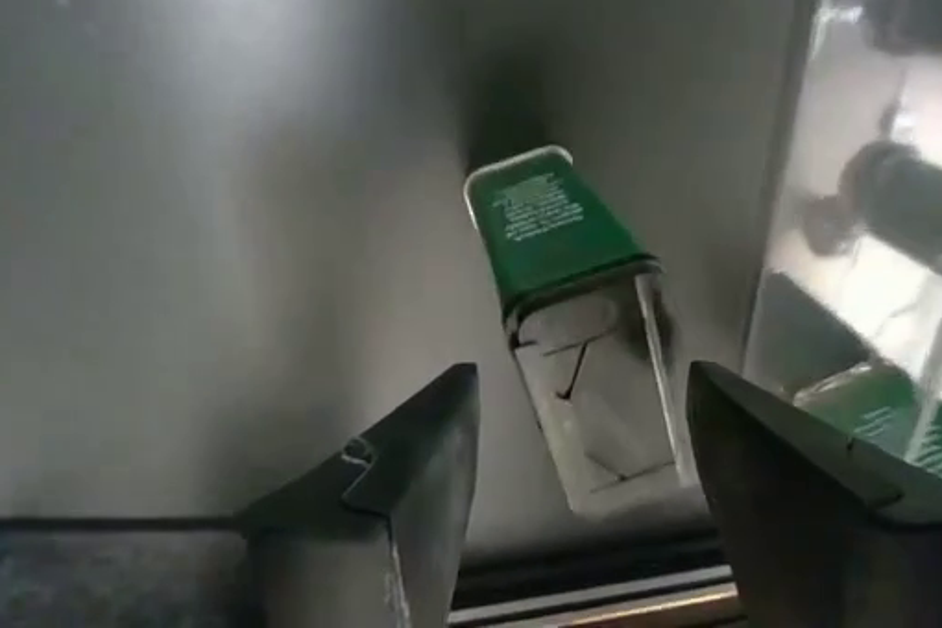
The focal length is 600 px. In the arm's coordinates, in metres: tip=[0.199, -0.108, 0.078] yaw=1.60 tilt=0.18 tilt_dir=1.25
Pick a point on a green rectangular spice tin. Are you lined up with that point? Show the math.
Green rectangular spice tin: at (558, 241)
Spot straight below the gripper: (588, 374)
Offset right in the picture ≈ -0.002 m
Offset up in the picture ≈ 0.021 m
Picture right, in the arm's axes = (cos(yaw), sin(yaw)) = (cos(1.60), sin(1.60)) = (-0.029, 1.000)
Picture up, in the arm's axes = (-sin(yaw), cos(yaw)) = (-1.000, -0.029)
Move = offset right × picture right + offset up × picture up = -0.002 × (-0.029, 1.000) + 0.021 × (-1.000, -0.029) = (-0.021, -0.003) m
New position = tip + move = (0.199, -0.108) + (-0.021, -0.003) = (0.178, -0.111) m
Distance to move = √((-0.021)² + (-0.003)²) = 0.021 m
Lined up (within 0.02 m)? 0.021 ≥ 0.02, so no
